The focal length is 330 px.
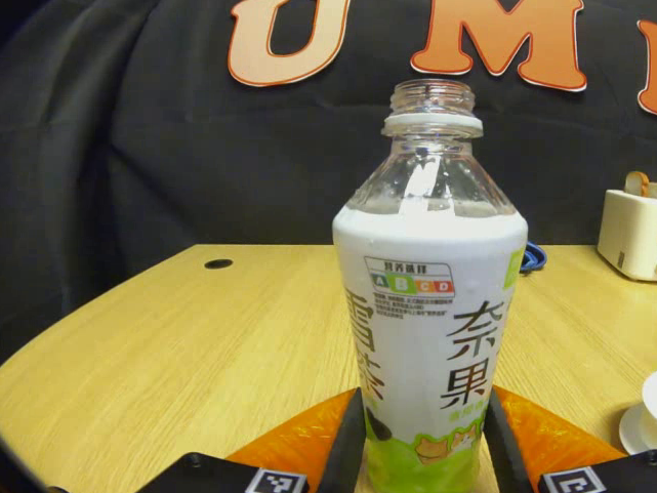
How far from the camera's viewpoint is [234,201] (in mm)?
676

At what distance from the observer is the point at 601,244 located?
49.1 cm

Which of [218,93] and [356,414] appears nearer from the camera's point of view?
[356,414]

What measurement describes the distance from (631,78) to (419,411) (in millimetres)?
808

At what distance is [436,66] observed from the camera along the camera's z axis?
49.2 centimetres

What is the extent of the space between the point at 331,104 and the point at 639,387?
652 mm

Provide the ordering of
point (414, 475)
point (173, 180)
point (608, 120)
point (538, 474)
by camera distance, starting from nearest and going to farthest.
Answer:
point (538, 474), point (414, 475), point (608, 120), point (173, 180)

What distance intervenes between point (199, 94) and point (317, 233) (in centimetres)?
43.5

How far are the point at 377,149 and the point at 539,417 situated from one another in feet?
1.881

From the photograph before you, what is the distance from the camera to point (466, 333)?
3.07 inches

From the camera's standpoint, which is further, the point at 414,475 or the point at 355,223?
the point at 414,475

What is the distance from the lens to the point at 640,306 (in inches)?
11.12

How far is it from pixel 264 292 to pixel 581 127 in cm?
67.5

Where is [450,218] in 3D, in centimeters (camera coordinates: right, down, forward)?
(2.8, -0.7, 7.2)

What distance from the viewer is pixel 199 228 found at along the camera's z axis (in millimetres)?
716

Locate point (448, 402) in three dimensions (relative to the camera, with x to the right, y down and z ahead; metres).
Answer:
(0.034, 0.056, 0.087)

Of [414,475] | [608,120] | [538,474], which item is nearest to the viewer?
[538,474]

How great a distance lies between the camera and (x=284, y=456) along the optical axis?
3.41 inches

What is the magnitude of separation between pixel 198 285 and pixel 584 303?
56.3 cm

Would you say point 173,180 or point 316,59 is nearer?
point 316,59

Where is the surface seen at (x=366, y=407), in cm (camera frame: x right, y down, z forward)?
(1.1, 7.0, 11.2)

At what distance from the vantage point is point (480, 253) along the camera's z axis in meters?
0.069

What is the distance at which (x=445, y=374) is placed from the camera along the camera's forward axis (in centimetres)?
8.3
